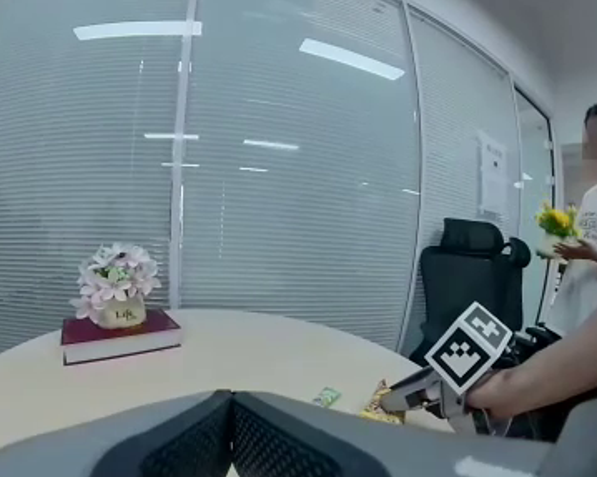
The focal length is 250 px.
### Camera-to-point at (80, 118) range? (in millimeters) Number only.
652

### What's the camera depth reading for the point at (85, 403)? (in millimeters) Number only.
245

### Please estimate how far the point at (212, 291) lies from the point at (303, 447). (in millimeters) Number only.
866

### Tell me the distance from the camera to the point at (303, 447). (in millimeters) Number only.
61

